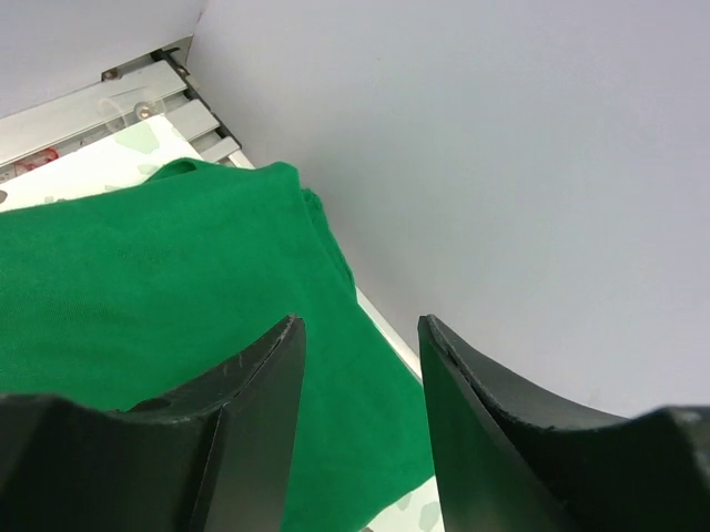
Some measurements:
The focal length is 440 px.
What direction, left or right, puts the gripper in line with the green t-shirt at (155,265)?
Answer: left
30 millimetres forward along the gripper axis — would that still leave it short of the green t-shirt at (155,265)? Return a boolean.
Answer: true
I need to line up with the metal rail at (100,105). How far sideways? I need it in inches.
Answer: left: 5.7 inches
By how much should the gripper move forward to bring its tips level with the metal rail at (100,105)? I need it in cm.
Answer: 14.0 centimetres
